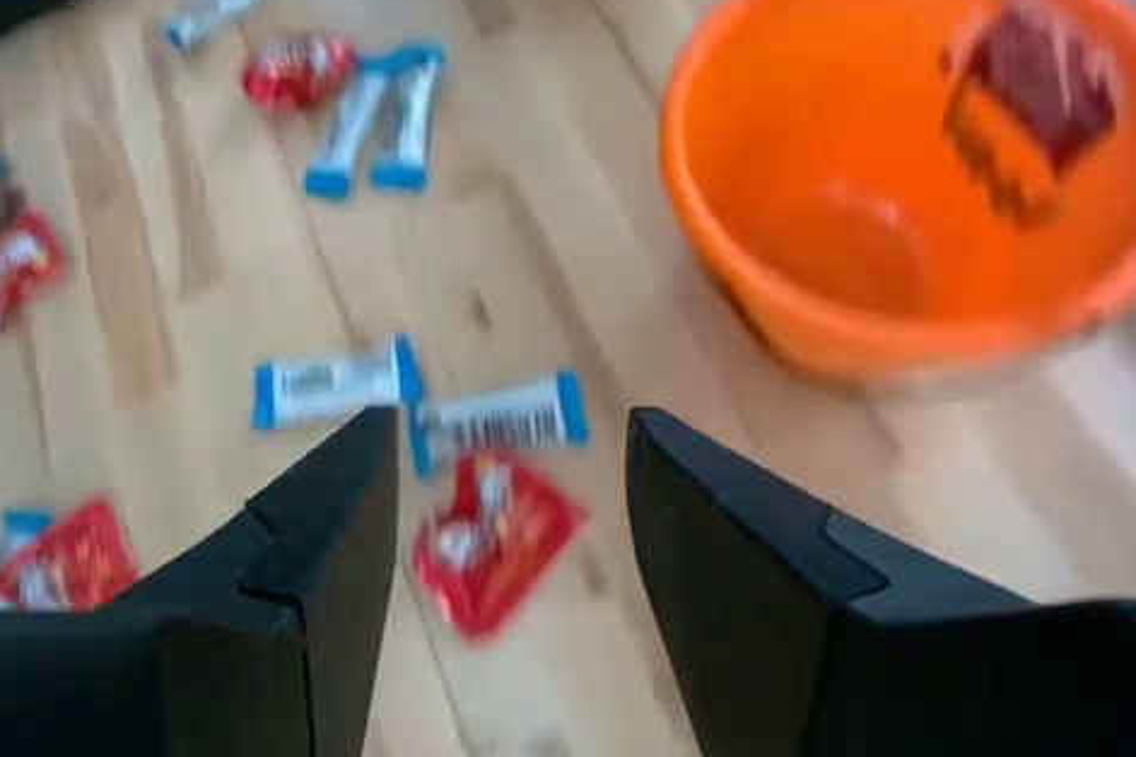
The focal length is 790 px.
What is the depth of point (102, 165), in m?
0.52
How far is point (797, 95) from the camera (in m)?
0.35
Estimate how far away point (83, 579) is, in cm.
39.3
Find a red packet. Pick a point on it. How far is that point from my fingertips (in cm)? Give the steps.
Where the fingertips would meet: pixel (533, 452), depth ≈ 10.9 cm
Red packet: pixel (490, 543), depth ≈ 35.9 cm
Forward = object depth - fingertip depth = 35.9 - 10.9 = 25.0 cm
Right of the fingertips ≈ 0.5 cm
Down from the fingertips ≈ 8.4 cm
Straight-line distance = √(forward² + right² + down²) = √(25.0² + 0.5² + 8.4²) = 26.4 cm
